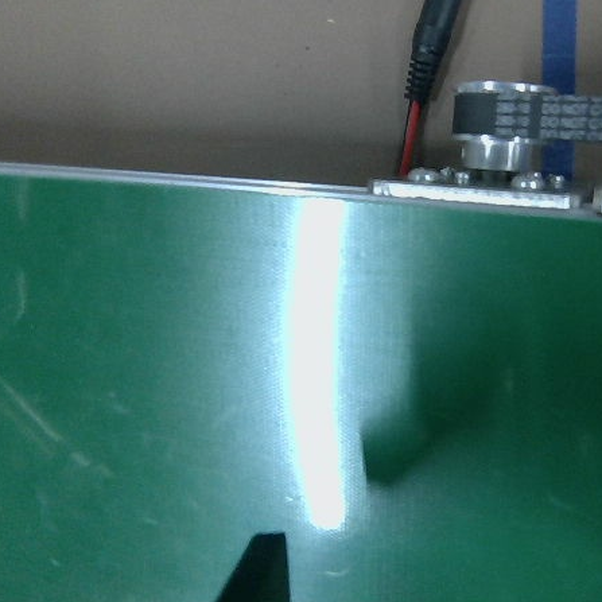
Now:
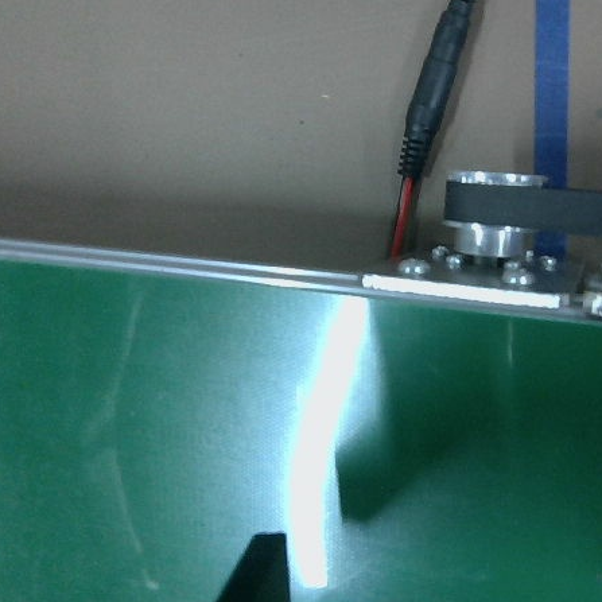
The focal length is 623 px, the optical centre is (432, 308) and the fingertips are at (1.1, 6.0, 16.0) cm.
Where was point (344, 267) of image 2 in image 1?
[352, 181]
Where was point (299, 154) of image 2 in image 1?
[305, 81]
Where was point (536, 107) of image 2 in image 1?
[544, 27]
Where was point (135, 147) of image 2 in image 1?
[136, 77]
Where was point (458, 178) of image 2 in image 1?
[468, 89]
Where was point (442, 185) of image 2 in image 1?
[450, 105]
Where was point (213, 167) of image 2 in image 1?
[217, 97]
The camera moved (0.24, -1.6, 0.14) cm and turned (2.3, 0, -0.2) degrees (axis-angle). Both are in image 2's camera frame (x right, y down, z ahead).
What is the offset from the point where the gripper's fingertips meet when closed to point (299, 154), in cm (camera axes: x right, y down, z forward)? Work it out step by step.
Same point in image 1: (305, 81)
Lens distortion: small
With the camera's turn undone = (305, 81) rotated by (-2.3, 0, 0.2) degrees = (307, 109)
Shift in y = 109 - 154 = -45 px
Pixels from centre = 109 - 308 = -199 px
Depth = (focal length * move down - pixels from centre * move ahead) / shift = (623 * (-1.6) - (-199) * 0.14) / (-45) = (-996.8 - (-27.86)) / (-45) = -968.94 / (-45) = 21.5 cm
Right of the camera = (x - centre x) * depth / focal length = (299 - 432) * 21.5 / 623 = -4.6 cm
Down from the camera = (y - centre y) * depth / focal length = (154 - 308) * 21.5 / 623 = -5.3 cm
From the fingertips = (right, down, depth) - fingertips = (-4.6, -5.3, 21.5) - (1.1, 6.0, 16.0) = (-5.7, -11.3, 5.5) cm
Between the fingers? no
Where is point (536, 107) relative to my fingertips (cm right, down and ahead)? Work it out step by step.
Same point in image 1: (544, 27)
Lens distortion: small
With the camera's turn undone = (544, 27) rotated by (-2.3, 0, 0.2) degrees = (543, 57)
Shift in y = 57 - 107 = -50 px
Pixels from centre = 57 - 308 = -251 px
Depth = (focal length * move down - pixels from centre * move ahead) / shift = (623 * (-1.6) - (-251) * 0.14) / (-50) = (-996.8 - (-35.14)) / (-50) = -961.66 / (-50) = 19.2 cm
Right of the camera = (x - centre x) * depth / focal length = (536 - 432) * 19.2 / 623 = 3.2 cm
Down from the camera = (y - centre y) * depth / focal length = (107 - 308) * 19.2 / 623 = -6.2 cm
From the fingertips = (right, down, depth) - fingertips = (3.2, -6.2, 19.2) - (1.1, 6.0, 16.0) = (2.1, -12.2, 3.2) cm
Between the fingers? no
